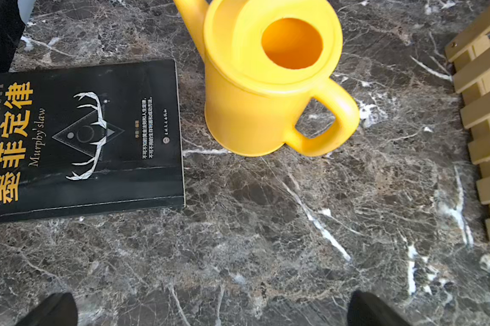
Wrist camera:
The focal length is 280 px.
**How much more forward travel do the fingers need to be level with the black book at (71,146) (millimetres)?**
Roughly 180 mm.

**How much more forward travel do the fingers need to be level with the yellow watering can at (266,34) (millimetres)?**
Roughly 146 mm.

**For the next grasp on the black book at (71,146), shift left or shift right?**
Left.

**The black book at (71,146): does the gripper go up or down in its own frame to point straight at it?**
Down.

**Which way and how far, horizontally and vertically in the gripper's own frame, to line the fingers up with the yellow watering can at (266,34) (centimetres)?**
3.9 cm to the right, then 6.2 cm up.

